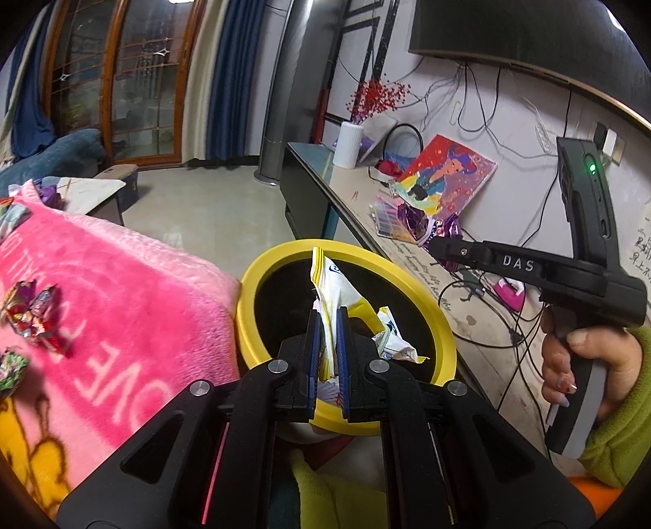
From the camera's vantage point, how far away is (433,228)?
0.697 feet

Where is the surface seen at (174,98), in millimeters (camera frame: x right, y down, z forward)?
(-1322, -1414, 1569)

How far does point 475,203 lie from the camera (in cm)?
71.9

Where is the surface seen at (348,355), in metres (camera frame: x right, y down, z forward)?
(0.008, 0.035, 0.087)

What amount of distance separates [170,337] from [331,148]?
1273 mm

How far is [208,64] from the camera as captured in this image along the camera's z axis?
4.165 feet

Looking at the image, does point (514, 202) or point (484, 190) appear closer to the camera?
point (514, 202)

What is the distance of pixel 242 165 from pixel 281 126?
0.629m

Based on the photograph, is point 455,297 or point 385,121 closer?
point 455,297

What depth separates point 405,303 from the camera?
364 millimetres

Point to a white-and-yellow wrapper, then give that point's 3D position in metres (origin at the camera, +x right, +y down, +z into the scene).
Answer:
[332,289], at (0.004, 0.016, 0.131)

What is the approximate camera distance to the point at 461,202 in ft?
2.226

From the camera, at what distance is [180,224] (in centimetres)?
122.1

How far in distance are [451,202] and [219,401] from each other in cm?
80.4

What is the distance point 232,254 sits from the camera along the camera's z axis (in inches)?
44.28

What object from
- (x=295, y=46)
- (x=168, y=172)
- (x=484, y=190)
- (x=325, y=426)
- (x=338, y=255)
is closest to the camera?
(x=325, y=426)

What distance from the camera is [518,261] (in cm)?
10.8

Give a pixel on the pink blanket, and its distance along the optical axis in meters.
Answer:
(134, 309), 0.168 meters

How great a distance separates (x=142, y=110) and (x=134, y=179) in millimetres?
1003
